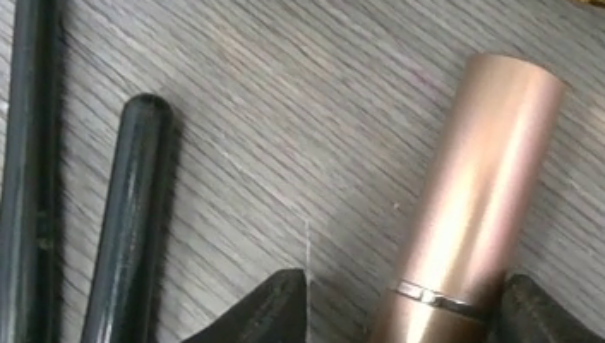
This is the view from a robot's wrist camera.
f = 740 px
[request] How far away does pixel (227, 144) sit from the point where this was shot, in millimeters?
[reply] 165 millimeters.
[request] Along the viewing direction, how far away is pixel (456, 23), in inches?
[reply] 6.2 inches.
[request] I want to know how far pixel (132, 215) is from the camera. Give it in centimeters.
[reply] 15.6 centimeters.
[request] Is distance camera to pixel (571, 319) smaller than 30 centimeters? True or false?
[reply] True.
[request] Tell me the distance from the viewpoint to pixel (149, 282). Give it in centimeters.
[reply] 15.8 centimeters.
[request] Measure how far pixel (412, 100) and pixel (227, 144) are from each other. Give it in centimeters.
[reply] 4.1 centimeters.
